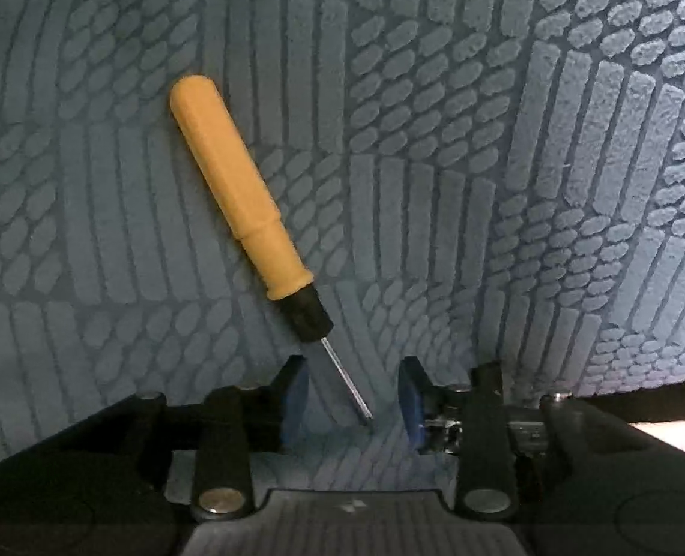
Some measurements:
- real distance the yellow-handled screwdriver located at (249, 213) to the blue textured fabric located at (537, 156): 10.8 centimeters
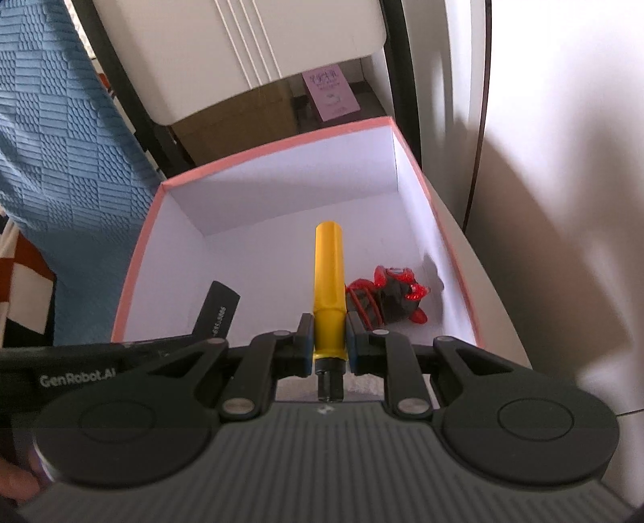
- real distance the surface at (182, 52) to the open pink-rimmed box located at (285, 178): 19.7 centimeters
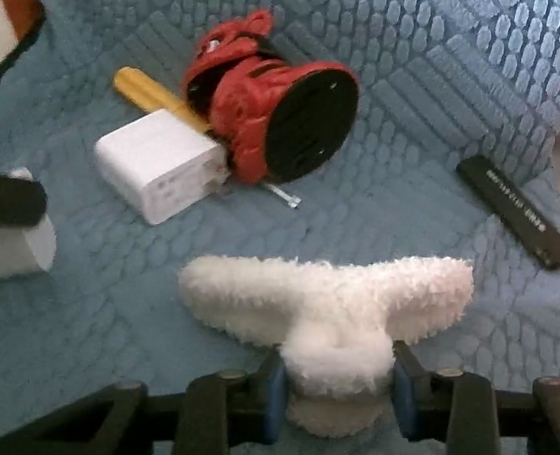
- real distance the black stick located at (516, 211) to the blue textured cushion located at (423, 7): 12.6 centimeters
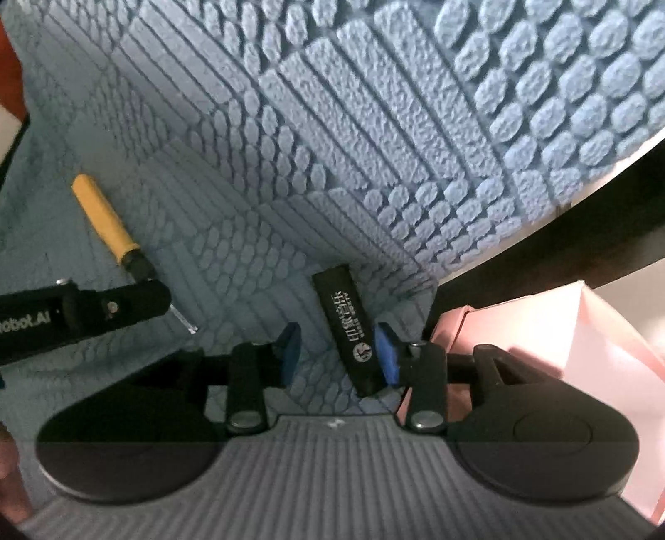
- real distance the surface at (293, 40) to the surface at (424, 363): 12.6 centimeters
